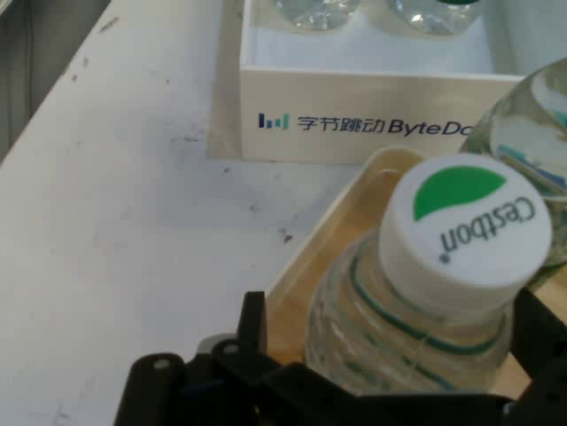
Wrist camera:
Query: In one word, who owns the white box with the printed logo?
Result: Unknown
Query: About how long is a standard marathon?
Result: About 42.2 kilometres
Query: Please compute the straight-line distance between the cap located at 465,232 and the box located at 372,120. (Unit: millimetres)
Result: It's about 207 mm.
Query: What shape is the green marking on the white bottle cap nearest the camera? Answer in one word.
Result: Leaf
Query: Camera-wise, the cap located at 465,232 or the box located at 372,120, which is closer?
Result: The cap is closer to the camera.
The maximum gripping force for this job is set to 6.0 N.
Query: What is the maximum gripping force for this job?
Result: The maximum gripping force is 6.0 N.
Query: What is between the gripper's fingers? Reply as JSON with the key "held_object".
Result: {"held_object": "clear plastic bottle"}
Query: How far into the scene is the spot at 324,88, counting from the camera in millimetres?
Result: It's 290 mm away.
